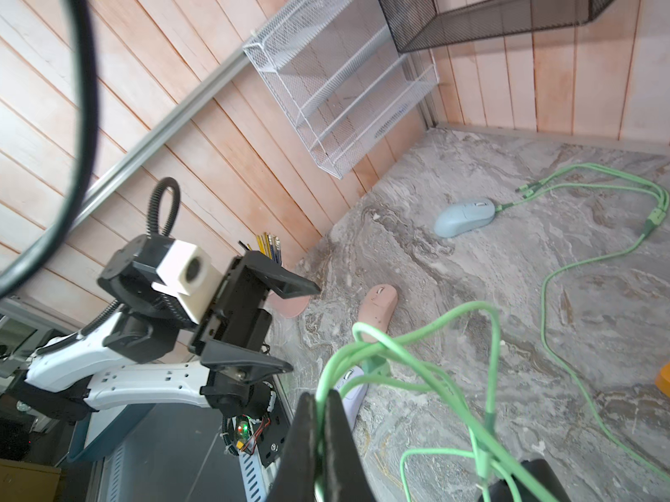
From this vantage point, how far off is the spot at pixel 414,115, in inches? Maybe 31.6 inches.
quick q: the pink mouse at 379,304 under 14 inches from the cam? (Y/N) N.
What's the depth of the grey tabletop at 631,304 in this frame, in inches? Depth: 14.6 inches.
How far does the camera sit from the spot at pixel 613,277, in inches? 15.6 inches from the camera.
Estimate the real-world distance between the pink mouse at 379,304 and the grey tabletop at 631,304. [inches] It comes to 12.9 inches.
